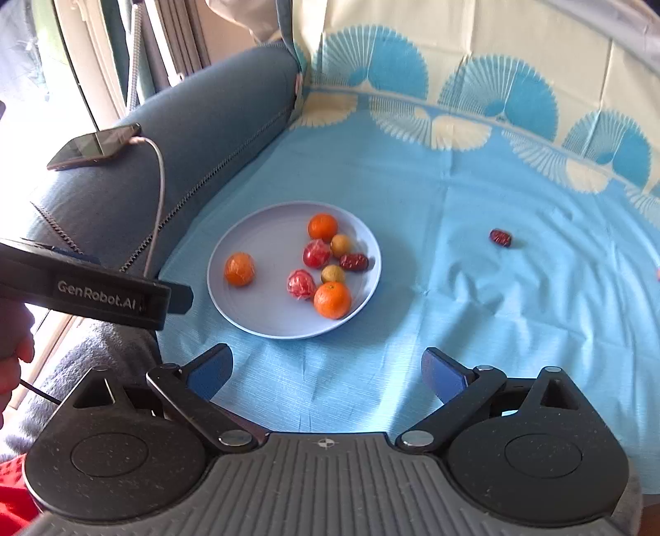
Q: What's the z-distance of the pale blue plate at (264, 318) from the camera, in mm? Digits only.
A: 326
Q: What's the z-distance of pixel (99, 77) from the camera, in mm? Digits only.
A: 692
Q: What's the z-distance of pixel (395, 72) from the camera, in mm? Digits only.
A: 551
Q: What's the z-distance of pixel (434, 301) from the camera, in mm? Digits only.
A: 328
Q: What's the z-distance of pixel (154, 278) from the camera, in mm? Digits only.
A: 350
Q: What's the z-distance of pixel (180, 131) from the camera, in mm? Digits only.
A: 377
